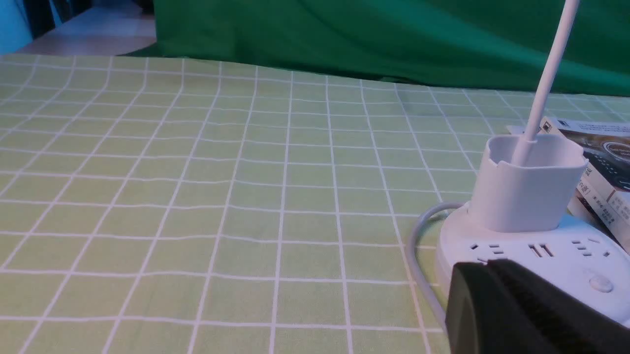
camera to the surface at (376, 151) distance pls
Roughly is fine. 0.46 m.
Looking at this photo, what's the depth of the surface at (168, 199)? Roughly is fine. 0.39 m.
Please report the distance between the lens and the surface at (193, 58). Roughly is fine. 0.62 m.
What's the camera depth reading for the surface at (577, 74)? Roughly is fine. 0.58 m.
which one is more distant the surface at (523, 286) or the surface at (19, 303) The surface at (19, 303).
